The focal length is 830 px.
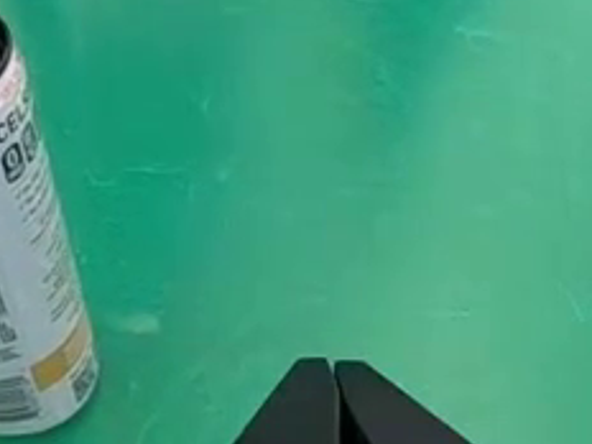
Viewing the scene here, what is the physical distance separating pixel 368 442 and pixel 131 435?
246 millimetres

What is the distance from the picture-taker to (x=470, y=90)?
1.494ft

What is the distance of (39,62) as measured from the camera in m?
0.459

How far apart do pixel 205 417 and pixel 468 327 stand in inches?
4.58

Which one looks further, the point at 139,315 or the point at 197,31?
the point at 197,31

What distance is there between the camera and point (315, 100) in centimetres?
44.5

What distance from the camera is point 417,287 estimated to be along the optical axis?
14.31 inches

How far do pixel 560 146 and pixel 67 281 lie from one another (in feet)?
0.880

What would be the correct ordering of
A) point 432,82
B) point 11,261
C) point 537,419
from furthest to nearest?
1. point 432,82
2. point 537,419
3. point 11,261

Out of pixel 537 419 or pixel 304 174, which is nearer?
pixel 537 419

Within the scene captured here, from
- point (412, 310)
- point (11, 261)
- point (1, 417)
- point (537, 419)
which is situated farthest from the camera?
point (412, 310)

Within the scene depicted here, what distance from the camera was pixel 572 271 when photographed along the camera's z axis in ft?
1.226

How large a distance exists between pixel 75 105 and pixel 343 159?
0.144m

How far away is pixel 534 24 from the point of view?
49.9cm

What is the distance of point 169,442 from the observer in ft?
1.007

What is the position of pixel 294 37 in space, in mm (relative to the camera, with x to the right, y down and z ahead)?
(-1, -106, 481)

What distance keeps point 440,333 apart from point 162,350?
0.115 m

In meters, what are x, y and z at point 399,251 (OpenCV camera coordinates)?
(0.046, 0.013, 0.377)

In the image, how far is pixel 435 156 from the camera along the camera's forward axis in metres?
0.420

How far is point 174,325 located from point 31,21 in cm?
23.9

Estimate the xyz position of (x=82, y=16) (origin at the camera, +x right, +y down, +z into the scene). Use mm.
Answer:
(-127, -122, 490)

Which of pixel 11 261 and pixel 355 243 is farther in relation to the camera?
pixel 355 243

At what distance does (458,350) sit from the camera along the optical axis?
34.1 cm
